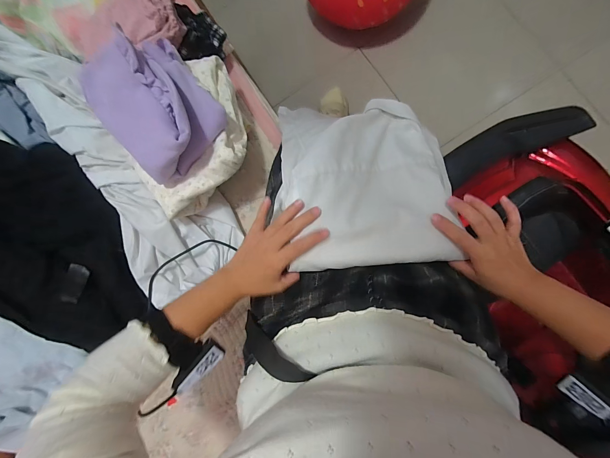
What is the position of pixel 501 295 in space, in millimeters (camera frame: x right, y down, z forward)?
(261, 88, 361)

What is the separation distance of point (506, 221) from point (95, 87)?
596mm

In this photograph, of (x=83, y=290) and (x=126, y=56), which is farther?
(x=83, y=290)

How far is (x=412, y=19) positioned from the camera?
1.053 m

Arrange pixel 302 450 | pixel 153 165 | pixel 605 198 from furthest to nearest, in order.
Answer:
pixel 605 198, pixel 153 165, pixel 302 450

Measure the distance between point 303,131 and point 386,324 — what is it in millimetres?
362

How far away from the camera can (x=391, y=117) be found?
17.54 inches

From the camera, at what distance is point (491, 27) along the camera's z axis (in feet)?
3.809

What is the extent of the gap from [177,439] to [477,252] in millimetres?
665

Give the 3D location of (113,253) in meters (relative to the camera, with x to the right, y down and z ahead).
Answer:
(-0.352, 0.045, 0.501)

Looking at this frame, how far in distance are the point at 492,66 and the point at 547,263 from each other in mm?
998

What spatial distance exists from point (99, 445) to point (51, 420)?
0.194 feet

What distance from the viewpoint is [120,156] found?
50.1cm

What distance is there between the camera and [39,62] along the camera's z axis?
52.7cm

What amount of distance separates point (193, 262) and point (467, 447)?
19.37 inches

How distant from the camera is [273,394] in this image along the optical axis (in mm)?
321

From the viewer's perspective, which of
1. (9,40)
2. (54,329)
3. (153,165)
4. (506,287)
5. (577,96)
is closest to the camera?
(506,287)

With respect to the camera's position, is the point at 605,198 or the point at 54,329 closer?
the point at 54,329

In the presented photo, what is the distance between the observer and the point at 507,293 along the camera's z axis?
1.164ft

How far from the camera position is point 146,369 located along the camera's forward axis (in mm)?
300

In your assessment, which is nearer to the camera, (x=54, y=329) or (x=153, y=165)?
(x=153, y=165)

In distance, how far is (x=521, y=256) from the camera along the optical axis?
35.3 centimetres

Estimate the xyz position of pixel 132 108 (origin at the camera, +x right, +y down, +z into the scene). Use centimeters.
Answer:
(-24.5, -17.0, 38.6)
